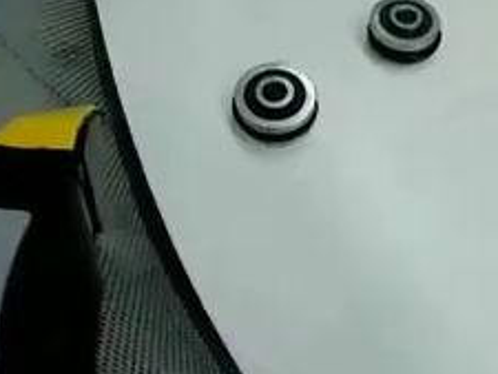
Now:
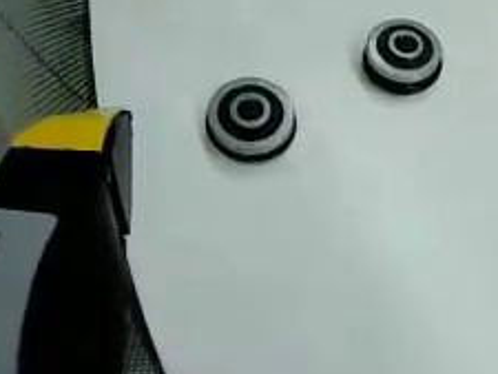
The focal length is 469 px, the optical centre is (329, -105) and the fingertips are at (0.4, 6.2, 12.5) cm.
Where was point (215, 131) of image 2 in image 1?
[243, 115]
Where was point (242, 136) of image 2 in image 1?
[269, 116]
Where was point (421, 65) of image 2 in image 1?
[422, 34]
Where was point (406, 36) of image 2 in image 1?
[405, 10]
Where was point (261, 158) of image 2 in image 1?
[288, 137]
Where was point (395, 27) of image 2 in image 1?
[394, 2]
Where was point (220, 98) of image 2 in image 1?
[244, 83]
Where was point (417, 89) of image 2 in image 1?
[421, 57]
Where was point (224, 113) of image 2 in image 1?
[250, 97]
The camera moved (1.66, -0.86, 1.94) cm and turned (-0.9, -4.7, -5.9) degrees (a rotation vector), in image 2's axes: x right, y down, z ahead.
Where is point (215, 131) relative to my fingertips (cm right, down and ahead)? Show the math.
Match in image 1: (243, 115)
Lens distortion: noticeable, but triangulation still works here
Corrected for the turn = (243, 115) rotated by (0.9, 4.7, 5.9) degrees = (261, 95)
Disparity in x = 261 - 215 = 46 px
Pixels from centre = 261 - 329 = -68 px
Depth = (focal length × move right - pixels from centre × move ahead) / disparity = (469 × 1.66 - (-68) × 1.94) / 46 = (778.54 - (-131.92)) / 46 = 910.46 / 46 = 19.8 cm
Right of the camera ≈ -5.4 cm
Down from the camera ≈ 11.2 cm
From the fingertips = (right, down, depth) - fingertips = (-5.4, 11.2, 19.8) - (0.4, 6.2, 12.5) = (-5.8, 5.0, 7.3) cm
If I closed now, would that point be between the fingertips? no
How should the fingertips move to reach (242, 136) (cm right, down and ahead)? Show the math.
Match in image 1: (269, 116)
Lens distortion: noticeable, but triangulation still works here
Corrected for the turn = (269, 116) rotated by (0.9, 4.7, 5.9) degrees = (286, 100)
Disparity in x = 286 - 242 = 44 px
Pixels from centre = 286 - 329 = -43 px
Depth = (focal length × move right - pixels from centre × move ahead) / disparity = (469 × 1.66 - (-43) × 1.94) / 44 = (778.54 - (-83.42)) / 44 = 861.96 / 44 = 19.6 cm
Right of the camera ≈ -4.1 cm
Down from the camera ≈ 11.2 cm
From the fingertips = (right, down, depth) - fingertips = (-4.1, 11.2, 19.6) - (0.4, 6.2, 12.5) = (-4.5, 5.0, 7.1) cm
If I closed now, would that point be between the fingertips? no
